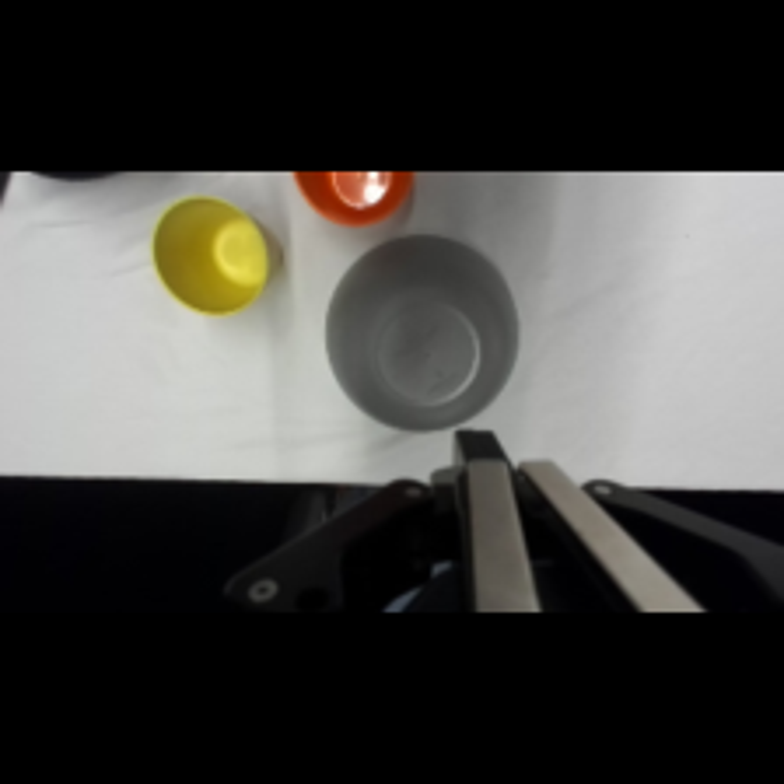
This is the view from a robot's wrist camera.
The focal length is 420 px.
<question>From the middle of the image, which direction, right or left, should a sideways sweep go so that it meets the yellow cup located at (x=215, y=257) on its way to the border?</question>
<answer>Left.</answer>
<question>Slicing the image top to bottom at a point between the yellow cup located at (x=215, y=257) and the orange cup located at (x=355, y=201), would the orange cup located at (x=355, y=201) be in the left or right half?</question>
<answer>Right.</answer>
